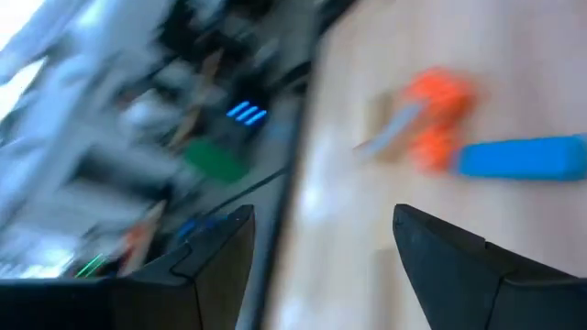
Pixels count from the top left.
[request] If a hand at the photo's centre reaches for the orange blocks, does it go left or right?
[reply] right
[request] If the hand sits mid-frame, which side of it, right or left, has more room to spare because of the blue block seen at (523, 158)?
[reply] left
